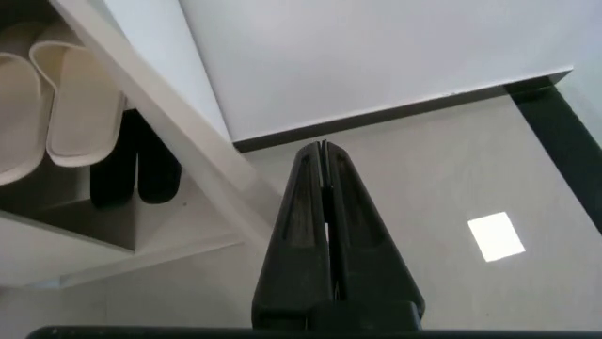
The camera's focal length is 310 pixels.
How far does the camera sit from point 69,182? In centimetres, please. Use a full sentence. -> Seen from the camera, point 69,182 lies at a depth of 63.7 cm.
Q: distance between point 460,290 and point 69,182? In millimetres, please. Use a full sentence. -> The vector from point 460,290 to point 69,182 has a length of 962 mm.
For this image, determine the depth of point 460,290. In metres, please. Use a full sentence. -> Point 460,290 sits 0.797 m from the camera.
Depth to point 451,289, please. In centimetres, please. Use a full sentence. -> Along the camera's viewing axis, point 451,289 is 79.8 cm out.
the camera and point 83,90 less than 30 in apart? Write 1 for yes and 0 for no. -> 1
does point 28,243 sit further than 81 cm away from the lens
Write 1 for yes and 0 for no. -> 0
